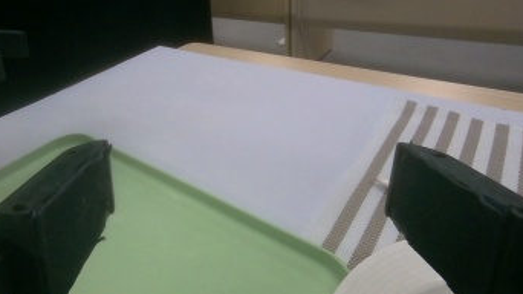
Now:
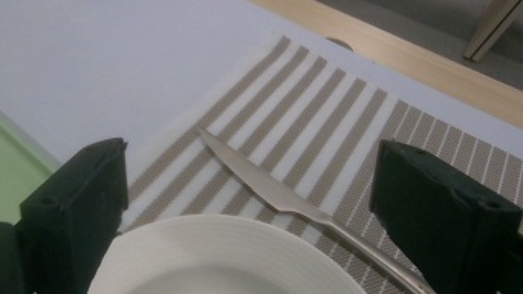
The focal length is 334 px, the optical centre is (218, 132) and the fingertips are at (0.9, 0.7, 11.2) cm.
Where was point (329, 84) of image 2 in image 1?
[473, 131]
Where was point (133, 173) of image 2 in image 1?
[329, 221]
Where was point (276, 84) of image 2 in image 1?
[422, 137]
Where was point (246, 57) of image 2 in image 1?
[382, 120]
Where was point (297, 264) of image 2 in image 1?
out of view
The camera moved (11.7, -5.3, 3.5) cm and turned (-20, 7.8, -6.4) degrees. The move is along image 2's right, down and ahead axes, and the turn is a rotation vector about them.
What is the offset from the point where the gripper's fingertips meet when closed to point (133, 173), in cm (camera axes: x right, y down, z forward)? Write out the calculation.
Same point in image 1: (329, 221)
Lens distortion: small
Corrected for the turn = (329, 221) rotated by (20, -7.8, 6.4) degrees = (274, 110)
Shift in x = 274 - 133 = 141 px
Pixels from centre = 274 - 218 = 56 px
Depth = (focal length * move right - pixels from centre * move ahead) / shift = (334 * 11.7 - 56 * 3.5) / 141 = (3907.8 - 196) / 141 = 3711.8 / 141 = 26.3 cm
Right of the camera = (x - centre x) * depth / focal length = (133 - 218) * 26.3 / 334 = -6.7 cm
Down from the camera = (y - centre y) * depth / focal length = (173 - 132) * 26.3 / 334 = 3.2 cm
From the fingertips = (right, down, depth) - fingertips = (-6.7, 3.2, 26.3) - (0.9, 0.7, 11.2) = (-7.6, 2.5, 15.1) cm
Is that point where the fingertips would close? no
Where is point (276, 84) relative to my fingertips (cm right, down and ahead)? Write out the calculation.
Same point in image 1: (422, 137)
Lens distortion: small
Corrected for the turn = (422, 137) rotated by (20, -7.8, 6.4) degrees = (376, 41)
Shift in x = 376 - 276 = 100 px
Pixels from centre = 376 - 218 = 158 px
Depth = (focal length * move right - pixels from centre * move ahead) / shift = (334 * 11.7 - 158 * 3.5) / 100 = (3907.8 - 553) / 100 = 3354.8 / 100 = 33.5 cm
Right of the camera = (x - centre x) * depth / focal length = (276 - 218) * 33.5 / 334 = 5.8 cm
Down from the camera = (y - centre y) * depth / focal length = (84 - 132) * 33.5 / 334 = -4.8 cm
From the fingertips = (right, down, depth) - fingertips = (5.8, -4.8, 33.5) - (0.9, 0.7, 11.2) = (4.9, -5.5, 22.3) cm
Is that point where the fingertips would close? no
